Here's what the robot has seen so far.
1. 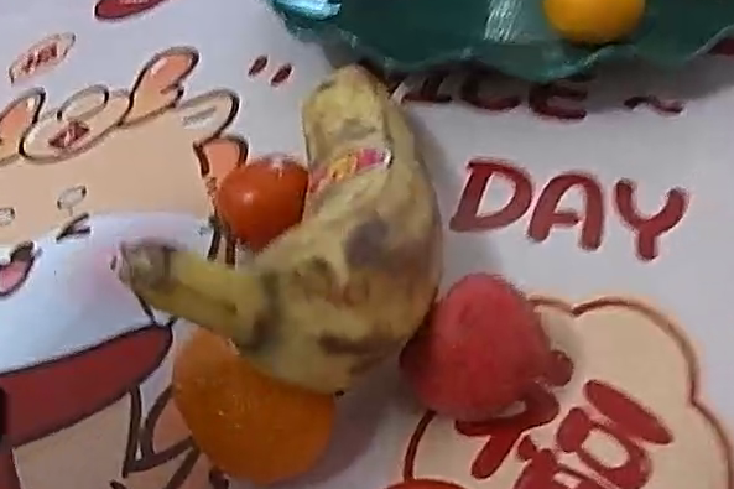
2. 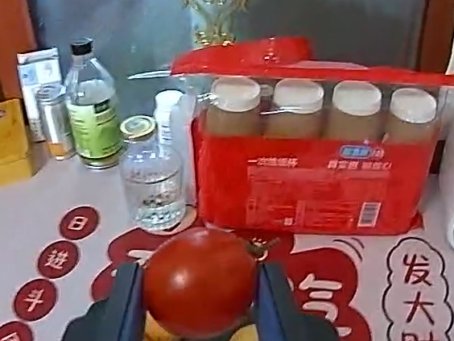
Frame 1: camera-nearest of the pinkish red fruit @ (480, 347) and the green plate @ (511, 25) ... pinkish red fruit
